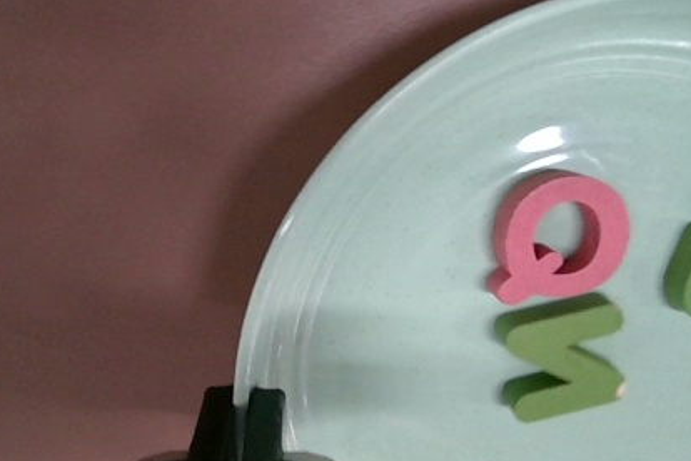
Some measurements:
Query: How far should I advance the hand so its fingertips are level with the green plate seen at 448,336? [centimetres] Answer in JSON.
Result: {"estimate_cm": 0.9}
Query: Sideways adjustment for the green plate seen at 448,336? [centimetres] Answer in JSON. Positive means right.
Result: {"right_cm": 5.4}
